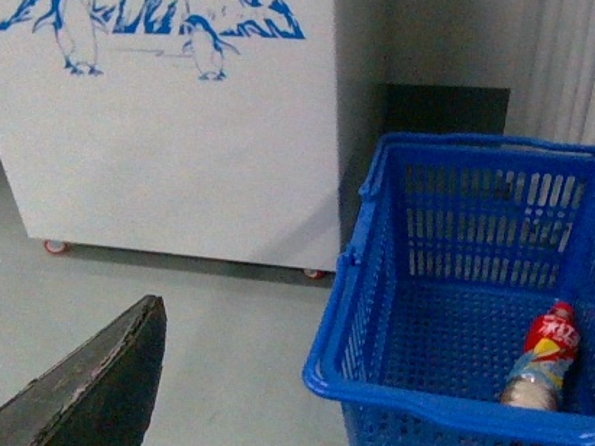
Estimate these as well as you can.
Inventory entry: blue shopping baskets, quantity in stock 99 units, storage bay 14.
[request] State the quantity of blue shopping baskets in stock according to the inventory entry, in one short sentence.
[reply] The inventory lists 99 units in stock.
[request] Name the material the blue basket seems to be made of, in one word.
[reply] Plastic
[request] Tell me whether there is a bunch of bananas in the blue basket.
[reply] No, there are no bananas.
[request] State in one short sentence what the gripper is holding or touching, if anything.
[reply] The gripper doesn't appear to be holding or touching anything.
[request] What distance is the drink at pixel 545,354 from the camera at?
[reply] Estimated at 64.5 cm.
